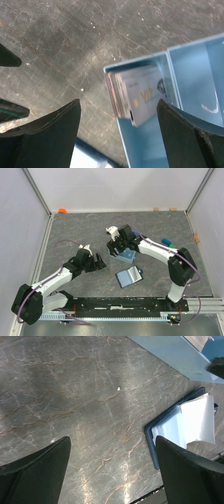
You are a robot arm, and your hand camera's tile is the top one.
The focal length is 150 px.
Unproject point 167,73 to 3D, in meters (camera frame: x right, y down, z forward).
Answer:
(0.086, -0.017, 0.230)

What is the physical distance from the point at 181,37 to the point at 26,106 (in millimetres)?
287

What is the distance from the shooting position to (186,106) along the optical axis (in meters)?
0.233

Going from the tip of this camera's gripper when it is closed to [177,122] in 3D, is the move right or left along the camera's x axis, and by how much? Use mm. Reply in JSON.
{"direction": "right", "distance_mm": 35}

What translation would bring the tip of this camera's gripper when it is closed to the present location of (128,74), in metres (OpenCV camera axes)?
(0.013, -0.029, 0.029)

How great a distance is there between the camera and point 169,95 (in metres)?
0.236

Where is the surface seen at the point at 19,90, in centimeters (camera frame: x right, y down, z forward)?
(-16.4, 1.2, 27.7)

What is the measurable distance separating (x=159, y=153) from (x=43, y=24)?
0.289 meters

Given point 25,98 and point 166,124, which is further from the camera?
point 25,98

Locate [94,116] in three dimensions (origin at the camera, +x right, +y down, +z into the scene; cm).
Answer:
(-2.8, 5.6, 25.9)

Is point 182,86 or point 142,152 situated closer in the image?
point 182,86

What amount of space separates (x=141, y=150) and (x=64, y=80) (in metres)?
0.176

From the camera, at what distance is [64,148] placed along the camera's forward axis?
10.7 cm

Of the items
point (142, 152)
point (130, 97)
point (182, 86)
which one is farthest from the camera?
point (142, 152)

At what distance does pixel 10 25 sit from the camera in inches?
10.54

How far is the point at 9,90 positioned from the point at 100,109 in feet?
0.551

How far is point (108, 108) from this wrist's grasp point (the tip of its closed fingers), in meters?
0.108

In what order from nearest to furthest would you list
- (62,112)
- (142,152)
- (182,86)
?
1. (62,112)
2. (182,86)
3. (142,152)

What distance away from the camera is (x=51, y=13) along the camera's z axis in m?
0.254

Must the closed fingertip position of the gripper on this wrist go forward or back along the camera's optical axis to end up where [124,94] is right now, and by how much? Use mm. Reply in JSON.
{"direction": "forward", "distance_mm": 22}

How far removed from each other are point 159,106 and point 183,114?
41mm

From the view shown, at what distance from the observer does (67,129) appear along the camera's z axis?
113 millimetres

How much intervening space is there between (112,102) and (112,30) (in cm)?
12.5

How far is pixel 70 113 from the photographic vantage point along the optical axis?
11.8 cm

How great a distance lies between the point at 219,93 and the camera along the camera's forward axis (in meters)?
0.223

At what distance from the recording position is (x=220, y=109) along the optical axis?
0.739ft

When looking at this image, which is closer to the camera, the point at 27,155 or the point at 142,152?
the point at 27,155
